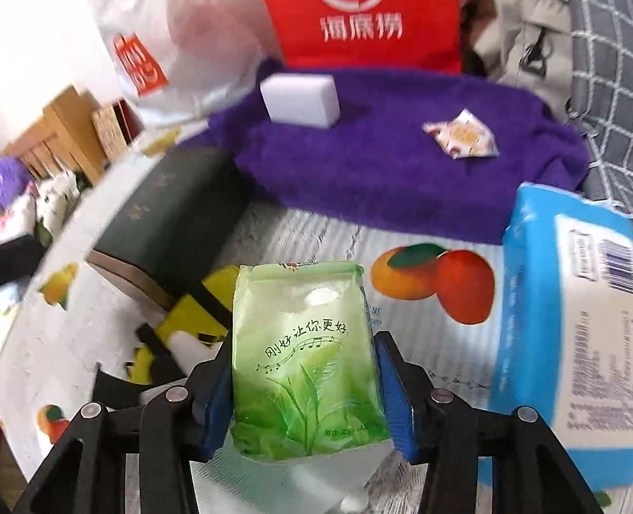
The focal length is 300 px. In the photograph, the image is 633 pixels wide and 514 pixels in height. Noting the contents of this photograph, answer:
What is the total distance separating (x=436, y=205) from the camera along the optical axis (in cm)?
18.1

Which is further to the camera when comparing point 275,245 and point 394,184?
point 275,245

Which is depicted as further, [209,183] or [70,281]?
[70,281]

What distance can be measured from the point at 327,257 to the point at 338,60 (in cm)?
26.7

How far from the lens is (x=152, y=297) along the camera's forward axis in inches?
6.66

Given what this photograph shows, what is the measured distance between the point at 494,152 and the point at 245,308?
0.253 meters

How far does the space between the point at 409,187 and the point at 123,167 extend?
0.411 meters

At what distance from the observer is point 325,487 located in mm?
102

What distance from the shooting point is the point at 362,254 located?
0.673 ft

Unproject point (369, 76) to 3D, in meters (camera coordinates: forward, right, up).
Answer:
(0.307, 0.064, 0.213)

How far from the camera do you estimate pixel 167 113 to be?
1.275ft

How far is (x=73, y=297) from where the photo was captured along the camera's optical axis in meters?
0.246

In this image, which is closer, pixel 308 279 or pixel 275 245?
pixel 308 279

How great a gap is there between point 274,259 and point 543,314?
0.175m

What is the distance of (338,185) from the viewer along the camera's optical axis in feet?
0.660

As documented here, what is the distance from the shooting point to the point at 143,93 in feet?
1.108

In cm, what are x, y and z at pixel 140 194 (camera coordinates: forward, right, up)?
(20.2, -13.6, 4.9)
